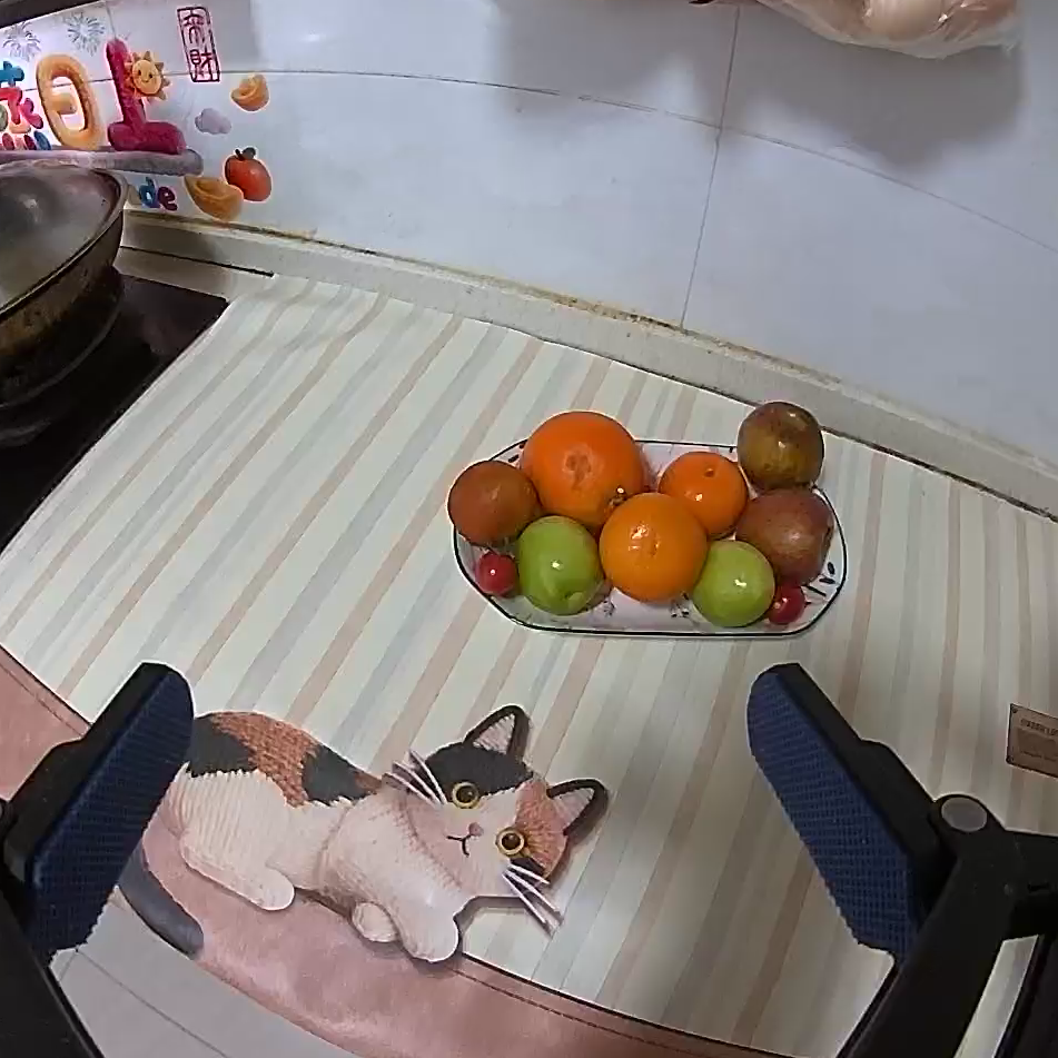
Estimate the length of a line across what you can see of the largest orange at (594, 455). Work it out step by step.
Real size ≈ 7.2 cm
Opposite edges: (541, 500), (625, 430)
Apparent size = √((625 − 541)² + (500 − 430)²) = 109 px
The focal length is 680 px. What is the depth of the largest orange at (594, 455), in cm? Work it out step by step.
Depth = focal length × real size ÷ apparent size = 680 × 7.2 ÷ 109 = 44.9 cm
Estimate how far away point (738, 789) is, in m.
0.354
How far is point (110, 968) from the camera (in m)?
0.833
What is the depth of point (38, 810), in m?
0.069
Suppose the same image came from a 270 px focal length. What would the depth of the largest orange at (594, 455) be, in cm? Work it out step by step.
Depth = focal length × real size ÷ apparent size = 270 × 7.2 ÷ 109 = 17.8 cm
